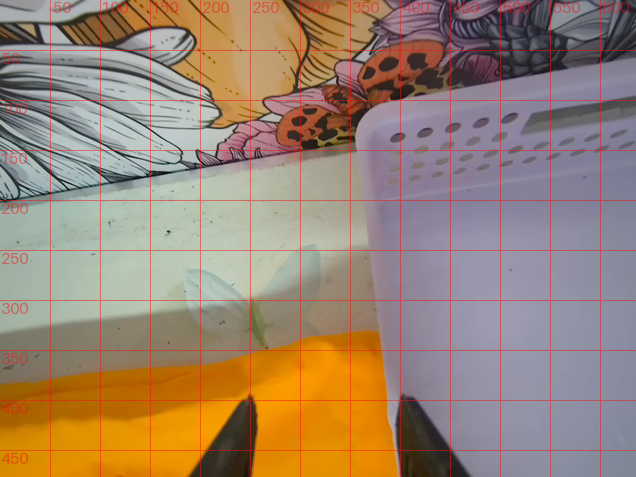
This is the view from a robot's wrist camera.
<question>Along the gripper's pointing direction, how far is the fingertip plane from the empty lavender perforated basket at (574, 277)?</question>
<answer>10.6 cm from the fingertips.</answer>
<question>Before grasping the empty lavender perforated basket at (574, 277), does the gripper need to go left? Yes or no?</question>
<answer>No</answer>
